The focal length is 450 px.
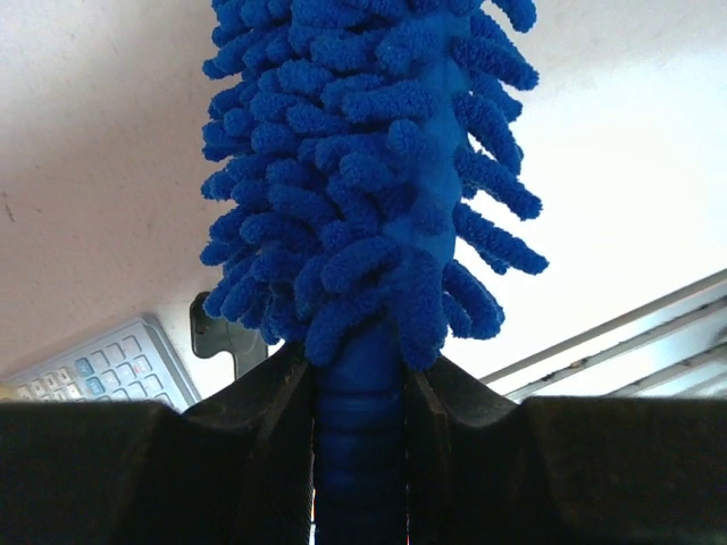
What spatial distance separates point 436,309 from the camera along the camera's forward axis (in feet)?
0.324

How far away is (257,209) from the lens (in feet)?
0.370

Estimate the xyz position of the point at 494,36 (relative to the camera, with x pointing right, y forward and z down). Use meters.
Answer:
(0.034, 0.116, -0.062)

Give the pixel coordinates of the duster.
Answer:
[364, 170]

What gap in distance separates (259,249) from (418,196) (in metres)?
0.046

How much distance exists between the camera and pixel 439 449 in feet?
0.208

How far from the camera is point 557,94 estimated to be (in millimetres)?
261

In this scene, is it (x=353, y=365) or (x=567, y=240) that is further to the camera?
(x=567, y=240)

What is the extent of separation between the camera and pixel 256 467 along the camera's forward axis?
56 mm

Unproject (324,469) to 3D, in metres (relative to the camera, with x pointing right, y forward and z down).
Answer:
(-0.009, 0.106, 0.047)

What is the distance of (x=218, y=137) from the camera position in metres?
0.121

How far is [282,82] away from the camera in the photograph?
0.108m

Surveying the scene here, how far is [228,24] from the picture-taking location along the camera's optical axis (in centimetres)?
12.2

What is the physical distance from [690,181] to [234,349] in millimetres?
296

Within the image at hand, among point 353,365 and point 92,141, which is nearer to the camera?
point 353,365

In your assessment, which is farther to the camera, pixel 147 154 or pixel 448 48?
pixel 147 154

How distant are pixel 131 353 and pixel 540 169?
0.872 ft

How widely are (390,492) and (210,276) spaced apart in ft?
0.653

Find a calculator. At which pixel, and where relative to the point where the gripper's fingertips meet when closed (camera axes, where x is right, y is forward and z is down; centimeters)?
(91, 369), offset (-15.8, 11.1, 3.9)
